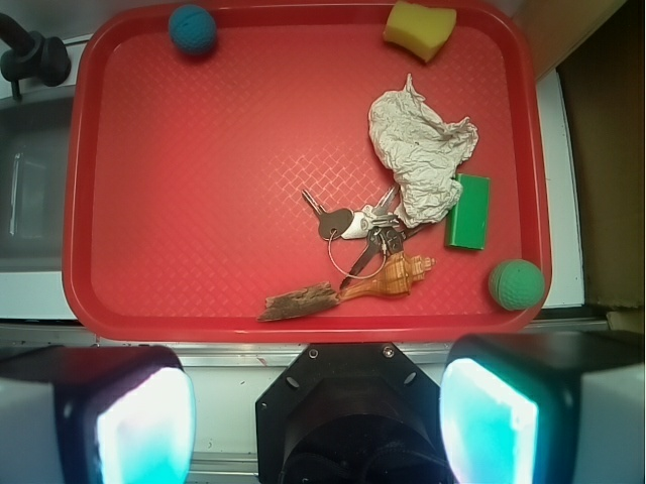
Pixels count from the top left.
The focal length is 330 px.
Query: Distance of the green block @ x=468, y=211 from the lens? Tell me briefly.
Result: Maybe 11.4 inches.
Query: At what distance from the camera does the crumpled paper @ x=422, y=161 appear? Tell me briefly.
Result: It's about 11.3 inches away.
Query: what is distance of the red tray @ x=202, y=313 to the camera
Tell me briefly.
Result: About 11.8 inches.
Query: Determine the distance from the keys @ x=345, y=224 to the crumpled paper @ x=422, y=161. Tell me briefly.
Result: roughly 3.4 inches
